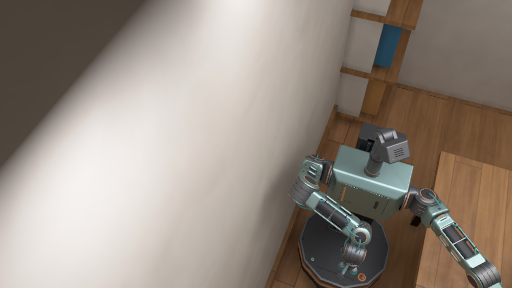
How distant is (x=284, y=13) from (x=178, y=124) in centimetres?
59.2

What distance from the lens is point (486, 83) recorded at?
334.3 cm

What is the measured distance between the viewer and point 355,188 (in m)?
1.810

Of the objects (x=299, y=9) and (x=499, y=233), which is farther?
(x=499, y=233)

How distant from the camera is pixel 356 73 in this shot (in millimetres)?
2996

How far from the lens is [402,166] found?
1816mm

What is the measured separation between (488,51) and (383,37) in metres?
0.955

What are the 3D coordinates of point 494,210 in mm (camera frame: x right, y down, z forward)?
(1225, 342, 2151)

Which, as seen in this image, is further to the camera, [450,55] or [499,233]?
[450,55]

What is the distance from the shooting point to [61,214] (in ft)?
1.660

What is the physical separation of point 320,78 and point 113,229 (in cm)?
174.6

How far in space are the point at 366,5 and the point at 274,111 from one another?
1.491 metres

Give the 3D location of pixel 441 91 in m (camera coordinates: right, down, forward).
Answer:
(1.587, -0.449, 3.581)

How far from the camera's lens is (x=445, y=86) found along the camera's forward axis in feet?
11.556

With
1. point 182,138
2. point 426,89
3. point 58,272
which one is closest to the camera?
point 58,272

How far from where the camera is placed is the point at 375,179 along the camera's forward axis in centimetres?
178.5

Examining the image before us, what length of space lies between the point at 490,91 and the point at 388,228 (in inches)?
58.12

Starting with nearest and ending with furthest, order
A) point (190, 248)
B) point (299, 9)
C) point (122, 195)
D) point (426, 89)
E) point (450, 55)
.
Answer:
1. point (122, 195)
2. point (190, 248)
3. point (299, 9)
4. point (450, 55)
5. point (426, 89)

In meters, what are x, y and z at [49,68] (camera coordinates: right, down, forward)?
(-0.207, -0.076, 0.420)

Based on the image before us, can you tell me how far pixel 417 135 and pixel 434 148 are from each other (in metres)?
0.166

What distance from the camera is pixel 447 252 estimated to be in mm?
2037

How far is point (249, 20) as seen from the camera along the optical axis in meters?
0.927

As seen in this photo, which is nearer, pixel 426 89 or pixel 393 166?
pixel 393 166
